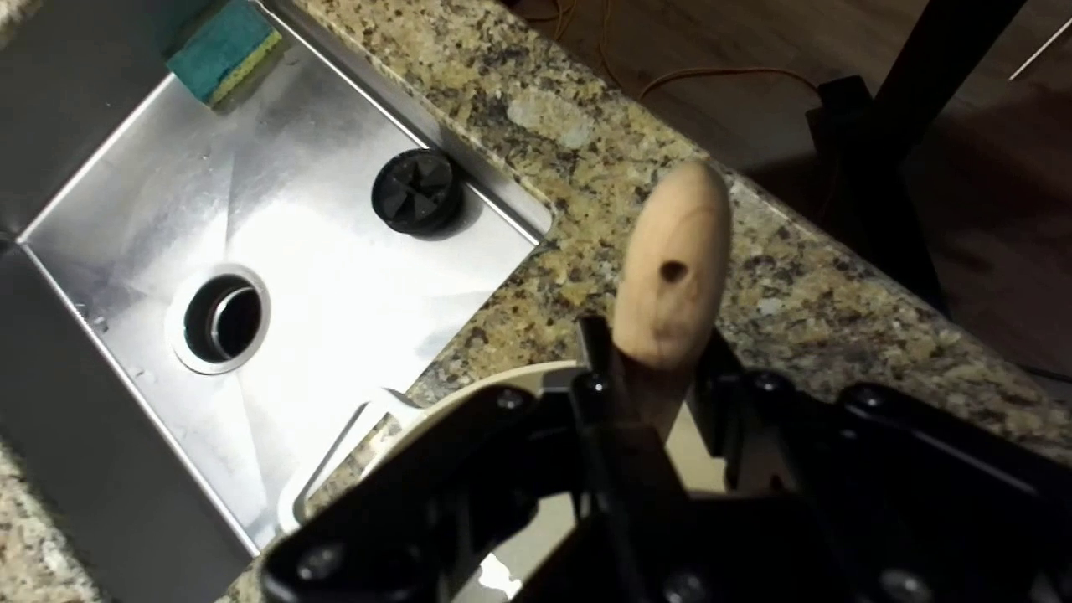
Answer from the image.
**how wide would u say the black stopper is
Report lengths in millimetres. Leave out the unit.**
87

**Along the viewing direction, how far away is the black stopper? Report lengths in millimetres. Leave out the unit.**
567

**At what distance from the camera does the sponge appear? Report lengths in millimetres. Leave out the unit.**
652

